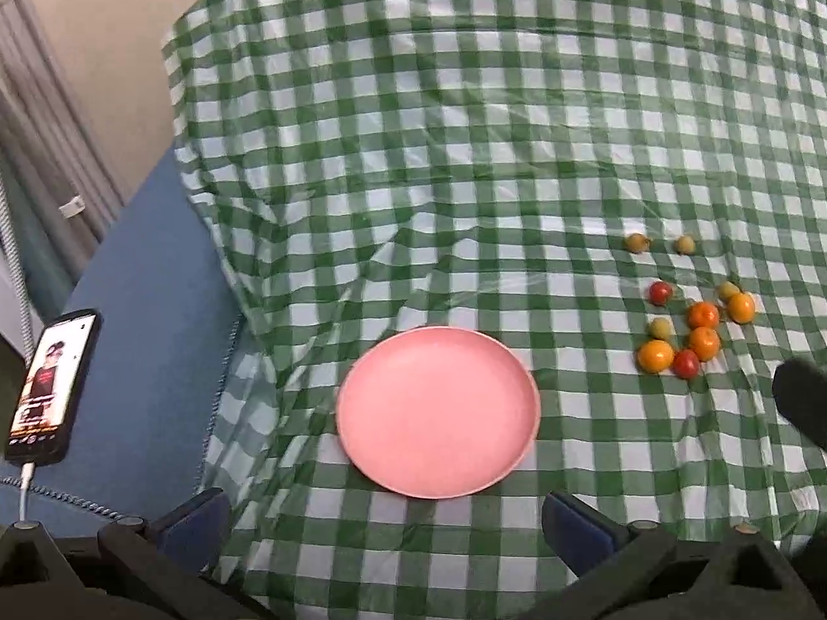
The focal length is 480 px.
Input: To get to the orange fruit at pixel <703, 339>, must the pink plate at pixel <440, 411> move right or left in the picture?
Output: right
Input: Does the pink plate at pixel <440, 411> measure more than 0.1 m in width?
Output: yes
Input: Is the pink plate at pixel <440, 411> to the right of the red tomato at pixel <660, 290> or to the left of it, in the image?
Output: left
Input: Is the green-and-white checked cloth at pixel <429, 137> to the left or right of the orange fruit at pixel <703, 339> in the image?
Output: left
